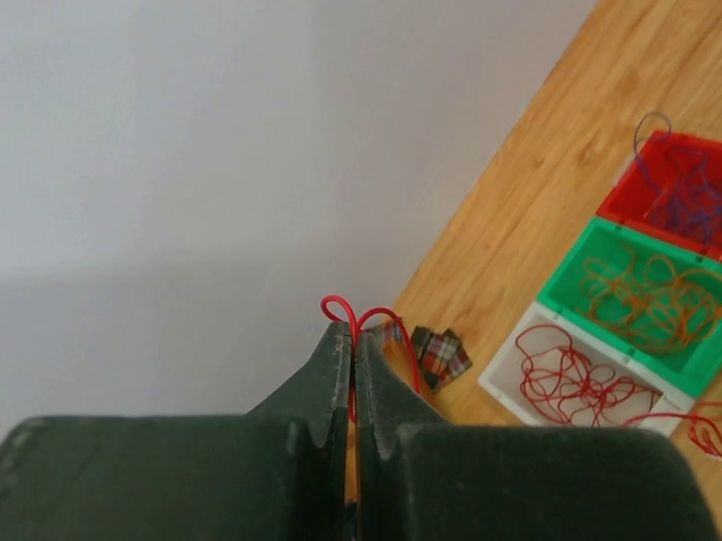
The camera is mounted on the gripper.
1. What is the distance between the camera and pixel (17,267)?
527 millimetres
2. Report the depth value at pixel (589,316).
592 millimetres
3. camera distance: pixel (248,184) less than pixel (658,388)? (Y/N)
N
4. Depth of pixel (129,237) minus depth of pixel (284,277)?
-135 millimetres
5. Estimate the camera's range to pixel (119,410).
660 millimetres
